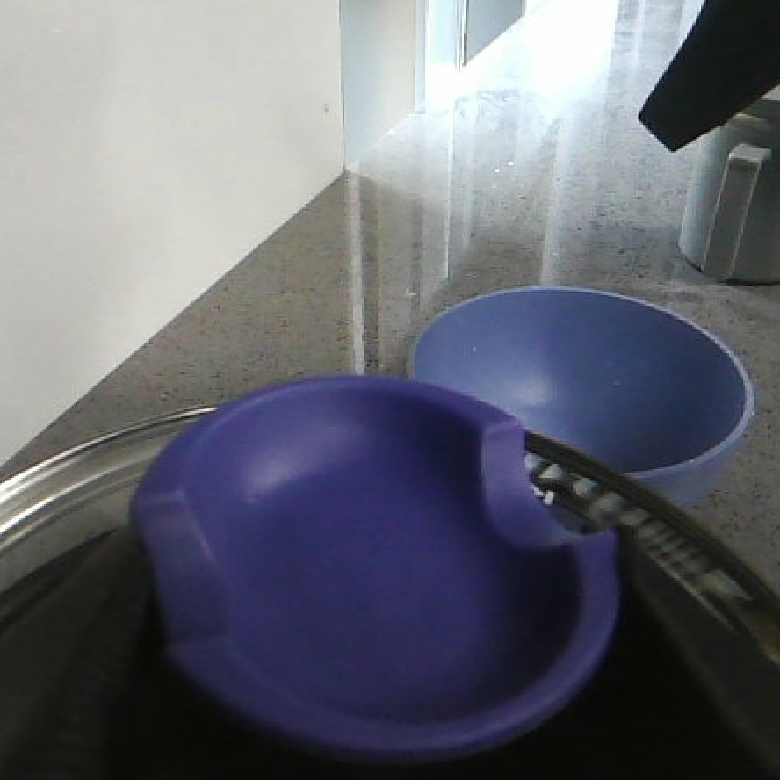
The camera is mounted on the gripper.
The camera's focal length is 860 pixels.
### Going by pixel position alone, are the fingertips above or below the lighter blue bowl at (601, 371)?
The fingertips appear below the lighter blue bowl at (601, 371) in the image.

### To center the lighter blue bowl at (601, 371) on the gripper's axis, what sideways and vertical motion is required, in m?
Move the gripper 0.119 metres to the right and 0.101 metres down.

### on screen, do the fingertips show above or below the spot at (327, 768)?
In the photo, the fingertips are above the spot at (327, 768).

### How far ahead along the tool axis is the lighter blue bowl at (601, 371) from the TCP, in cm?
About 31.0 centimetres, forward only.

